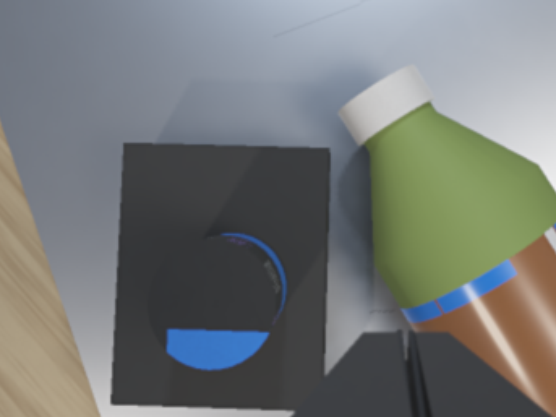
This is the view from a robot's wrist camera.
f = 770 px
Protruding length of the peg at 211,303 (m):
0.05
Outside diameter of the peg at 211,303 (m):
0.03
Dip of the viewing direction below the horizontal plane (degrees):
85
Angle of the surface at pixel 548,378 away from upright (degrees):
79
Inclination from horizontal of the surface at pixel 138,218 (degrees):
0
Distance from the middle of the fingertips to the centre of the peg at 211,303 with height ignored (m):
0.04
